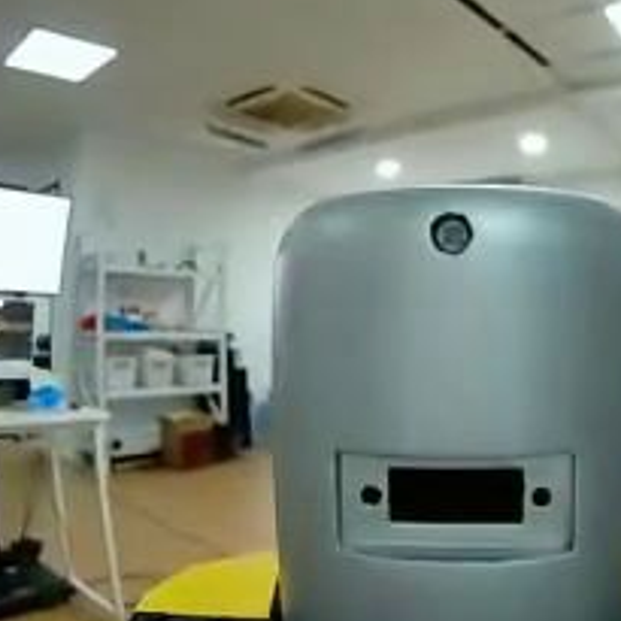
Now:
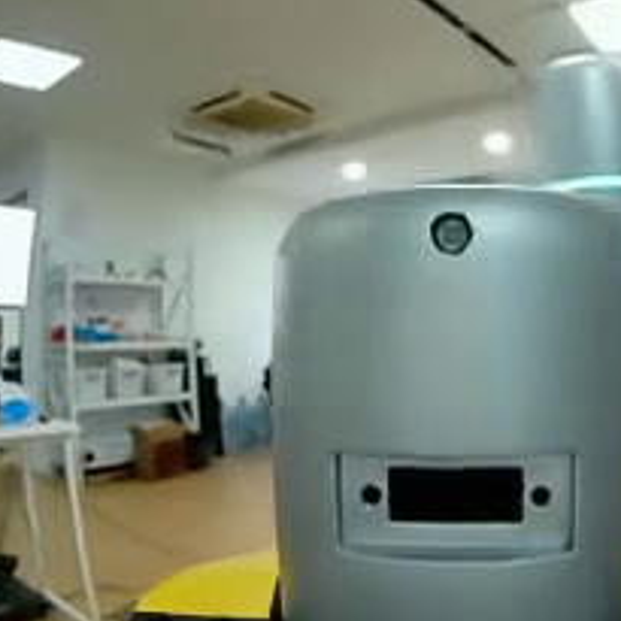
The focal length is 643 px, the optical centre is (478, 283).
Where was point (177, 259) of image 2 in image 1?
[209, 251]
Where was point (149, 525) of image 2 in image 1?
[176, 514]
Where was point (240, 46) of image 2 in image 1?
[277, 42]
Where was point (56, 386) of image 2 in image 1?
[85, 373]
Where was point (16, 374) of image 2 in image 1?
[46, 360]
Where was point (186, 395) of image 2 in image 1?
[215, 386]
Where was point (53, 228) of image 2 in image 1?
[85, 218]
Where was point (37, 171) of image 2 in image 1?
[71, 161]
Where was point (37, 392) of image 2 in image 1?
[67, 379]
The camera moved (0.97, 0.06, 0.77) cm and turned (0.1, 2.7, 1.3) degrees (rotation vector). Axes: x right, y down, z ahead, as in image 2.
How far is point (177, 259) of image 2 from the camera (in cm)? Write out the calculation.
Match in image 1: (209, 251)
Lens distortion: too large to triangulate
Estimated depth ≈ 487.8 cm
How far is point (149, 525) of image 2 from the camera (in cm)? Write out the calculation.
Match in image 1: (176, 514)
Lens distortion: too large to triangulate
Estimated depth ≈ 293.2 cm
